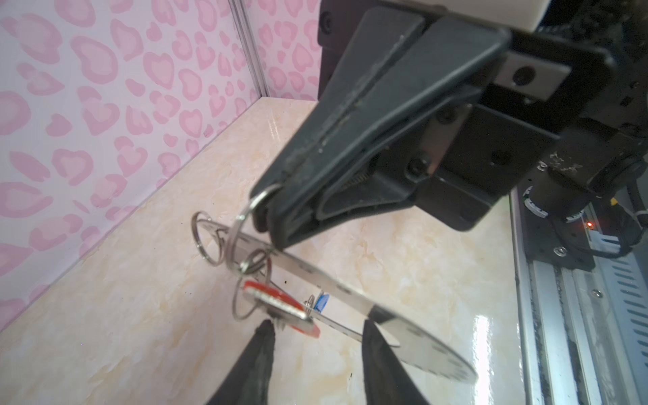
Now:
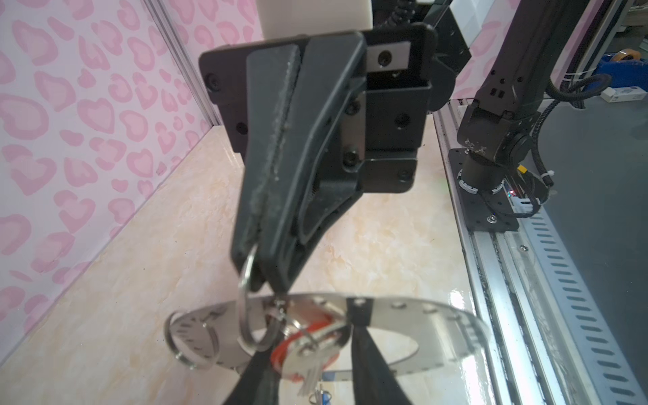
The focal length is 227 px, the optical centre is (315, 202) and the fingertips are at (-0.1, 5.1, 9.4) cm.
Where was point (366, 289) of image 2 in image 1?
[396, 294]
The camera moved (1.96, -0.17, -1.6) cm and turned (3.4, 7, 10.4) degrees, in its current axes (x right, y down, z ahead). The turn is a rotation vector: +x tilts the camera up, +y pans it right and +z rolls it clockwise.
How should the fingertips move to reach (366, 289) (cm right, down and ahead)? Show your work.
Match in image 1: (396, 294)
Lens distortion: small, but non-square pixels can throw off triangulation
Estimated depth: about 34.0 cm
Right of the camera: about 7.7 cm
Down from the camera: about 12.2 cm
Offset = (right, down, depth) - fingertips = (7.7, 12.2, 34.0) - (-0.1, 5.1, 9.4) = (7.8, 7.1, 24.6) cm
Between the fingers? no
